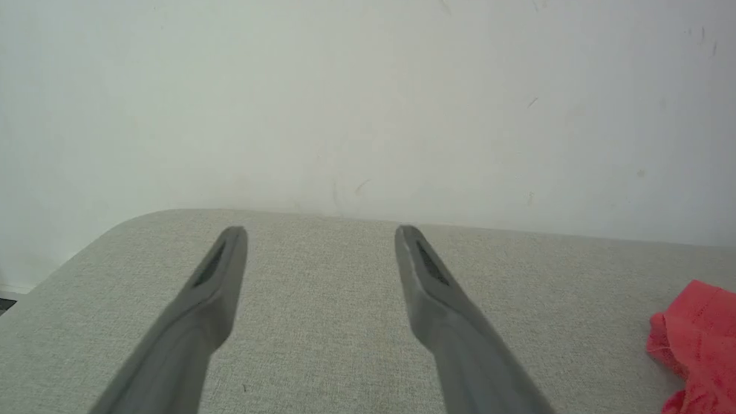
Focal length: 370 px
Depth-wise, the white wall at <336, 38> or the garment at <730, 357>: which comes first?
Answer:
The garment sits closer.
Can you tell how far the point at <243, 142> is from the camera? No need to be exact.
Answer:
It's roughly 50 cm from the lens.
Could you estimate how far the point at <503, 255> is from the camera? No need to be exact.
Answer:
About 34 cm.
